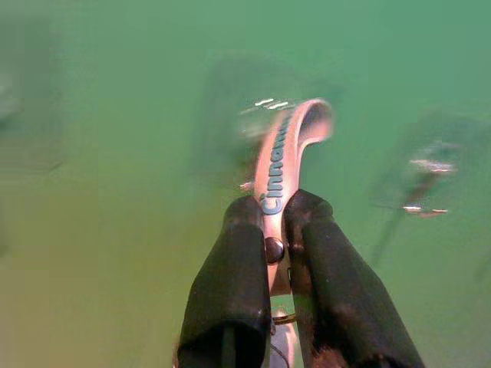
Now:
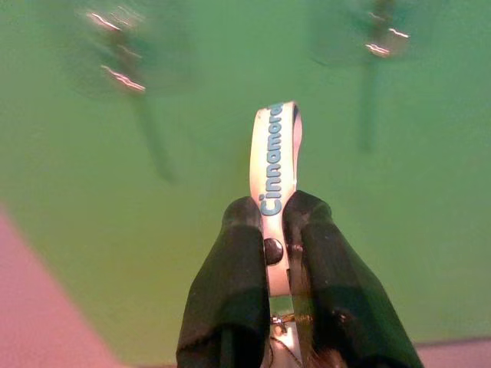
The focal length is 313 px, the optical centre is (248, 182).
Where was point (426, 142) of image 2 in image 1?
hidden
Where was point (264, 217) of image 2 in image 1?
moved
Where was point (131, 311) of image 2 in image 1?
out of view
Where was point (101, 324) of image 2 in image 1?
out of view
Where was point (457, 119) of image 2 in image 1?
hidden
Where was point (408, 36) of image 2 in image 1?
hidden
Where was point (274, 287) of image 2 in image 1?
moved
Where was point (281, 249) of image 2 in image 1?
moved
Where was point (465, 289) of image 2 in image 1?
out of view
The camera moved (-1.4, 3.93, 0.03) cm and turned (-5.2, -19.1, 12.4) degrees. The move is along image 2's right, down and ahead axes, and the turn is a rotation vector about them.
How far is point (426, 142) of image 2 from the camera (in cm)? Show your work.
Match in image 1: hidden, so can't triangulate
Depth by eye: about 14.3 cm
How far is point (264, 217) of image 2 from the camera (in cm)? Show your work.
Match in image 1: it moved, so can't triangulate
Depth by eye: about 9.1 cm
